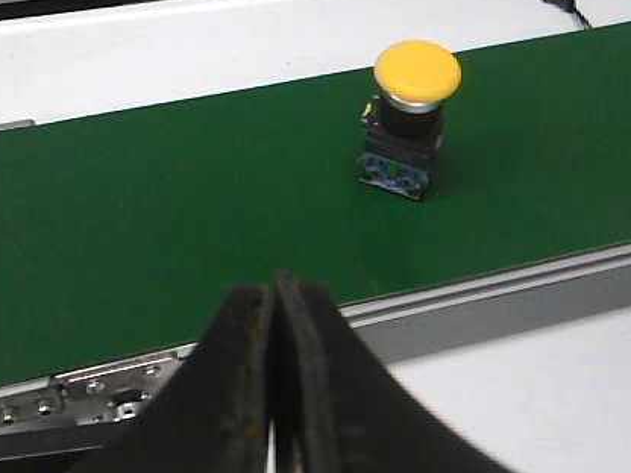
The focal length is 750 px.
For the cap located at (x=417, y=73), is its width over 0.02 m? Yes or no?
Yes
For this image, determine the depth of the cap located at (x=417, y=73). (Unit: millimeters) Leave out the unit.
326
